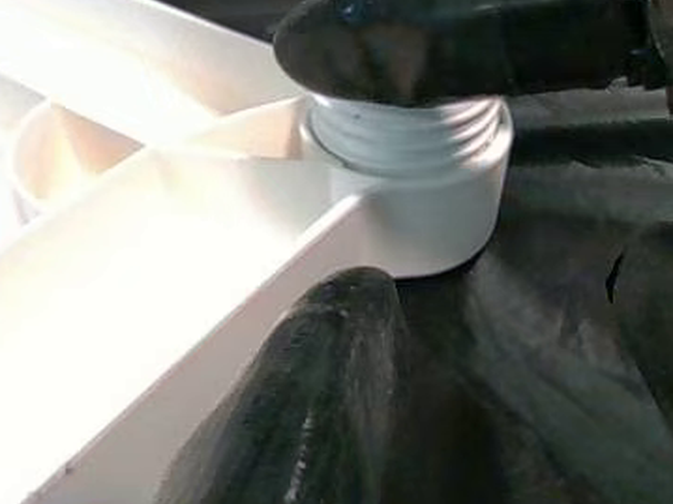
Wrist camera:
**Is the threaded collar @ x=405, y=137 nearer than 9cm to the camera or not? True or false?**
False

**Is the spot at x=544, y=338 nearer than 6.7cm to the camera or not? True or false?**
False

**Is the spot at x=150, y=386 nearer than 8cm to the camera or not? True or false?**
False

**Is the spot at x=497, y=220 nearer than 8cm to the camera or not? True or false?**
False

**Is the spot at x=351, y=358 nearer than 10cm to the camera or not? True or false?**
True

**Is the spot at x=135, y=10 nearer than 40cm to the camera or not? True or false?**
True

